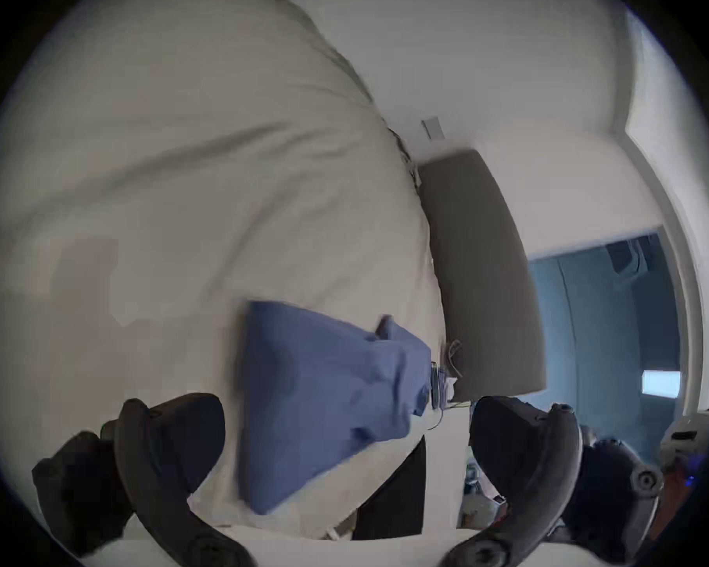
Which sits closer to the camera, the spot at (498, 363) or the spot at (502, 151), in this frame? spot at (498, 363)
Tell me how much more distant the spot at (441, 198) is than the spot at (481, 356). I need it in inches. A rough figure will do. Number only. 15
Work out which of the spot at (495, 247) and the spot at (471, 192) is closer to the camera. spot at (495, 247)
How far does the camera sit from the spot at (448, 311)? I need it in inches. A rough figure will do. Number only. 42
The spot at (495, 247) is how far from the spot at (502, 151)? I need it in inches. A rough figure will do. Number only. 30
